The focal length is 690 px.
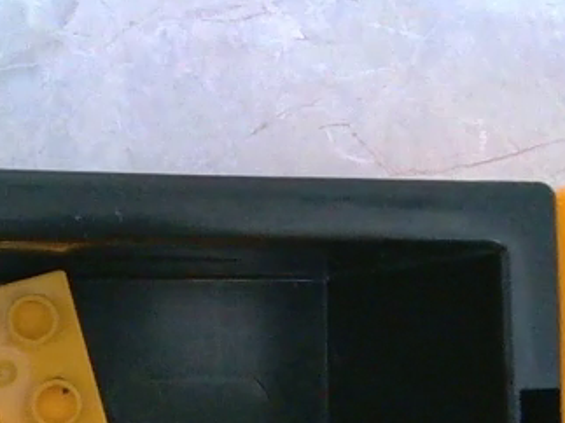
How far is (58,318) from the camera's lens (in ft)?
0.39

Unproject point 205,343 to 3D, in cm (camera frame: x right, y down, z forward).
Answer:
(-1.9, 3.3, 16.7)

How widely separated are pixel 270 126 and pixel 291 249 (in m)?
0.07

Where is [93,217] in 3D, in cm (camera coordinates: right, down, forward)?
(-2.6, 0.1, 9.3)

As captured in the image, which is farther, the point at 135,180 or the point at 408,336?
the point at 408,336

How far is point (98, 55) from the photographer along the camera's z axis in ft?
0.56

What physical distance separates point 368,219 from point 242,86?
3.45 inches

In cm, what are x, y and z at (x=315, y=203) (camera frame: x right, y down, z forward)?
(0.5, -0.1, 10.1)

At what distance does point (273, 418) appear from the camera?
0.17 m

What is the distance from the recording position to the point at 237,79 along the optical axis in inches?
7.10

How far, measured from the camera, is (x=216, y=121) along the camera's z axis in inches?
6.98

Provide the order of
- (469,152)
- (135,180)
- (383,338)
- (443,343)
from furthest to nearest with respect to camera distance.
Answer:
(469,152) > (383,338) > (443,343) > (135,180)

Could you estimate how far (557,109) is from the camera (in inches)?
8.06

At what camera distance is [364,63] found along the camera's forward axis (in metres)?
0.19

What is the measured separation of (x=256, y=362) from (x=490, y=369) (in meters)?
0.07

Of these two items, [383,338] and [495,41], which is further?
[495,41]

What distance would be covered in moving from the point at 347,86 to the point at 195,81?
0.133 ft

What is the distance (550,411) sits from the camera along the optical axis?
0.345ft

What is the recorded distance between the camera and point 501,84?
201 mm

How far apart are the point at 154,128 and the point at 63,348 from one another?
2.74 inches

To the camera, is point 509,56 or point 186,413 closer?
point 186,413

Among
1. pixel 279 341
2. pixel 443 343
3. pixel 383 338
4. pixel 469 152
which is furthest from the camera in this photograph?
pixel 469 152

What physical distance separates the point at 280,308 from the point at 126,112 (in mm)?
62
